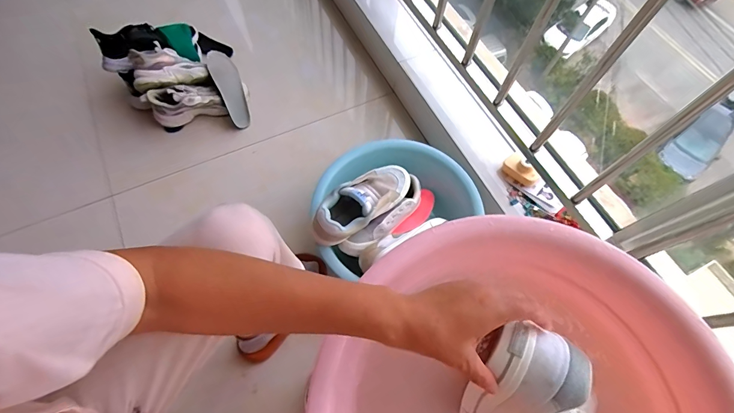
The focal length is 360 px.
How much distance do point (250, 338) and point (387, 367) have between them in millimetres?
295

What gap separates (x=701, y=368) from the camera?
0.41 metres

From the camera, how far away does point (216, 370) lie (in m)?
0.74

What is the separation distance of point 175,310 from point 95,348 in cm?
5.6

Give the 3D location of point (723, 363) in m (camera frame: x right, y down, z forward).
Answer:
(0.382, 0.168, 0.398)

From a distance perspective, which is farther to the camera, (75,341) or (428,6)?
(428,6)

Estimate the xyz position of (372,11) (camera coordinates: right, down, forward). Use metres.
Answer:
(0.018, -0.637, 1.182)

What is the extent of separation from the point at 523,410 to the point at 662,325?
230 millimetres

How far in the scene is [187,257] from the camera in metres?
0.30

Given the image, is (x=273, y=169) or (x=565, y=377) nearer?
(x=565, y=377)

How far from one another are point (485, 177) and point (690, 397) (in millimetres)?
517

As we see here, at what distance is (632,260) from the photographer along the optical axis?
43.2cm

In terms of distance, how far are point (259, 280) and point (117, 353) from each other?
187 mm

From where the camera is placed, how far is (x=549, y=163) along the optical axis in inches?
29.02

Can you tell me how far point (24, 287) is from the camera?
0.21 metres

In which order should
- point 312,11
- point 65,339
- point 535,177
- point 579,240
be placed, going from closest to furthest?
1. point 65,339
2. point 579,240
3. point 535,177
4. point 312,11

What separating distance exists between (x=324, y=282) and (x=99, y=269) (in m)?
0.17

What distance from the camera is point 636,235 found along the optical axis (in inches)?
28.68

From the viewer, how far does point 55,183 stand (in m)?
1.17

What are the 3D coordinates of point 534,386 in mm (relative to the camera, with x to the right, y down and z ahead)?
(148, 160, 327)

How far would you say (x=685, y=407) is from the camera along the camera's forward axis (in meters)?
0.42

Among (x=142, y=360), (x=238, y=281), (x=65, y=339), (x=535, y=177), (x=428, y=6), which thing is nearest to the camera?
(x=65, y=339)

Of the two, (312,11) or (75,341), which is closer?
(75,341)
